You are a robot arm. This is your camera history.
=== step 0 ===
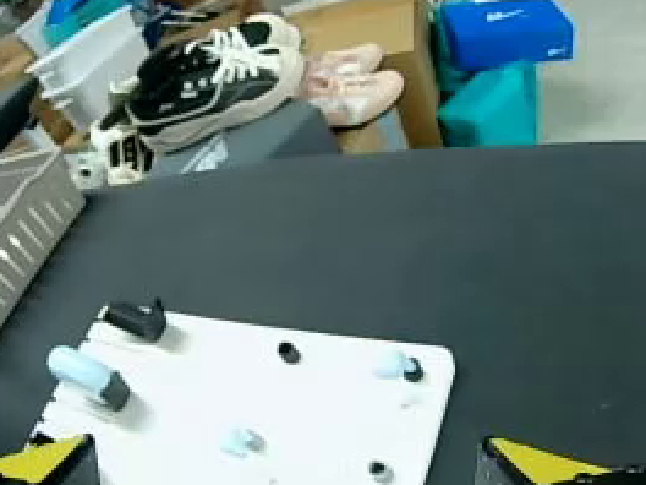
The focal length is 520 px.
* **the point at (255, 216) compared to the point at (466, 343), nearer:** the point at (466, 343)
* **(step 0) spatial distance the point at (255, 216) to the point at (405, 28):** 85.3 cm
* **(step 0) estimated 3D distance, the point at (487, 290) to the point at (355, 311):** 8.7 cm
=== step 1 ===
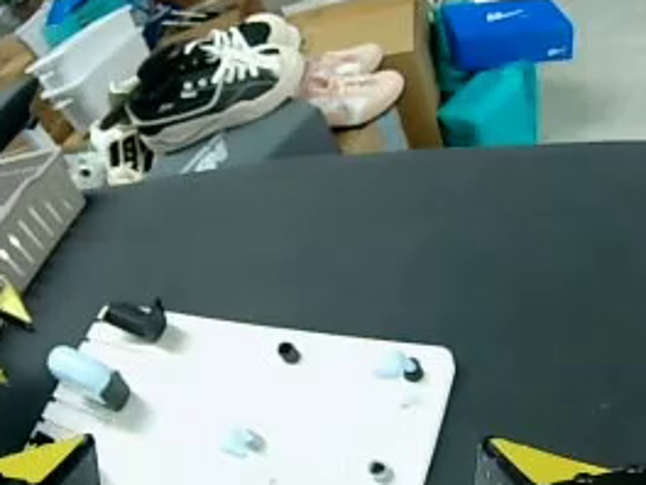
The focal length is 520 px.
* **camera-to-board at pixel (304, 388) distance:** 30.1 cm
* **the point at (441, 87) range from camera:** 129.3 cm
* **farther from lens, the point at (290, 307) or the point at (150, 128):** the point at (150, 128)
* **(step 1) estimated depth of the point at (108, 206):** 56.0 cm
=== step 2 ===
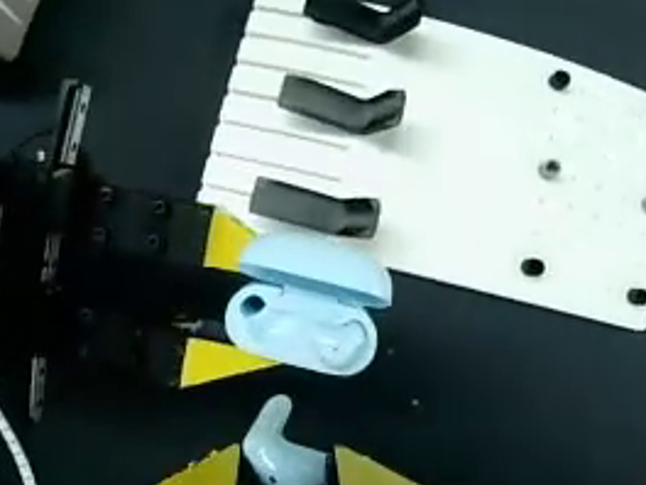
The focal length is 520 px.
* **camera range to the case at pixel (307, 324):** 16.4 cm
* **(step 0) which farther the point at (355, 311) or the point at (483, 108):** the point at (483, 108)
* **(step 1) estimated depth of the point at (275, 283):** 38.1 cm
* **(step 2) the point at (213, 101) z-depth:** 31.0 cm
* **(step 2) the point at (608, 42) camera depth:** 30.9 cm
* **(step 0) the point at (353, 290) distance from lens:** 34.9 cm
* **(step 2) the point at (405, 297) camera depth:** 30.0 cm
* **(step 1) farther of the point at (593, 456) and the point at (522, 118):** the point at (522, 118)
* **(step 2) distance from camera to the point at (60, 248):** 17.0 cm
